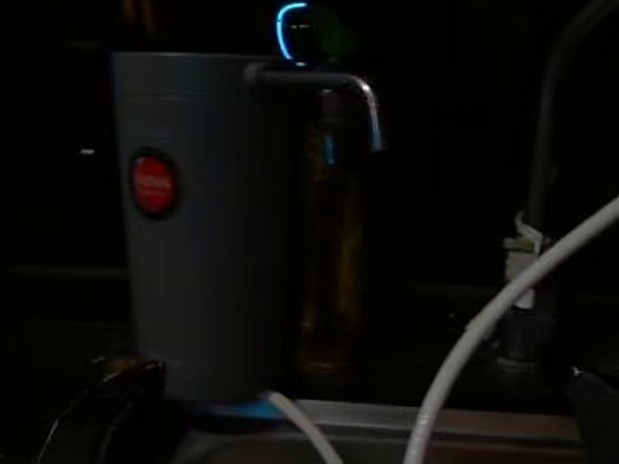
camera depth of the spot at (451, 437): 483 mm.
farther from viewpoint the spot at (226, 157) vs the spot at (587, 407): The spot at (226, 157).
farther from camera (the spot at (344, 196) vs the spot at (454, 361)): The spot at (344, 196).
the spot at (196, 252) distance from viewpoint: 454 mm.
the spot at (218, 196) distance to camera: 446 mm.
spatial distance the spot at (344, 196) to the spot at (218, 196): 105 mm.
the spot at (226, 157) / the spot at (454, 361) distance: 191 mm.
